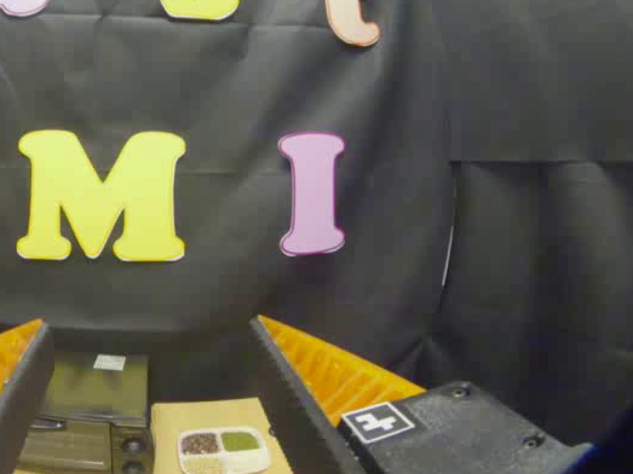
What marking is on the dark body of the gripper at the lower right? It has a black square label with a white border and a white cross-like symbol.
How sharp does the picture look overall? Slightly soft and grainy
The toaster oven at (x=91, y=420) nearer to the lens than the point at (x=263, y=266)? yes
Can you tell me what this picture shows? A gripper with orange-lined fingers faces a black cloth backdrop with colorful cut-out letters, with a small oven and a divided dish of grain-like contents below.
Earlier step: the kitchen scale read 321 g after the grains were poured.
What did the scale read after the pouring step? 321 g
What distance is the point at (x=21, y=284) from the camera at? Its depth is about 62.5 cm.
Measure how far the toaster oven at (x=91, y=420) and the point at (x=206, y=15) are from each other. My estimate is 91.7 cm.
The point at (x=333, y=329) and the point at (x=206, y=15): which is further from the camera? The point at (x=333, y=329) is deeper.
